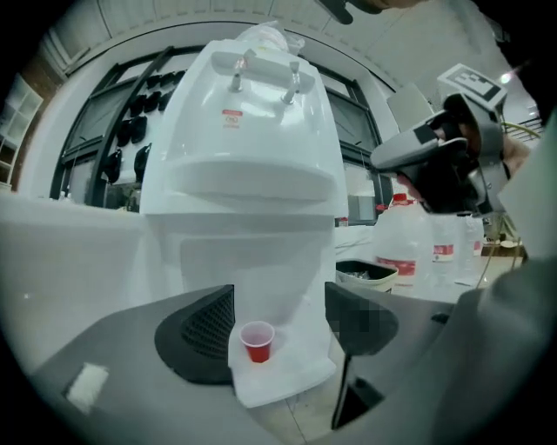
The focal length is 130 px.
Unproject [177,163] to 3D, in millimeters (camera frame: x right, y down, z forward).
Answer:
(-105, -60, 109)

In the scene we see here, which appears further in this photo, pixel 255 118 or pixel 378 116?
pixel 378 116

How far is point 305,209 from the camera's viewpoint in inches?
6.77

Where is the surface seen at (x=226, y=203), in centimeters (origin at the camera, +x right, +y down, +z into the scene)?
(-5.7, -1.9, 13.5)

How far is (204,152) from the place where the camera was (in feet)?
0.520

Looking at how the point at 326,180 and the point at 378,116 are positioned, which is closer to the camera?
the point at 326,180

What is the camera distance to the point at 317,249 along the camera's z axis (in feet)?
0.759

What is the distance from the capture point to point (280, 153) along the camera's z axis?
20.2 centimetres

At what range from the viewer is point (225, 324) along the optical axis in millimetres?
71

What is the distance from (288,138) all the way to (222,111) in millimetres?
123

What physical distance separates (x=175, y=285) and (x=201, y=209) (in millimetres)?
120

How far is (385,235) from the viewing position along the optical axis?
0.457 m

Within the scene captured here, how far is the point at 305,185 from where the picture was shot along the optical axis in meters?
0.156

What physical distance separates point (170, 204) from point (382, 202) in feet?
5.540

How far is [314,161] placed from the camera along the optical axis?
22.6cm

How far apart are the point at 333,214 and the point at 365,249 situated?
0.588 meters

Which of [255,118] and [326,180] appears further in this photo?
[255,118]
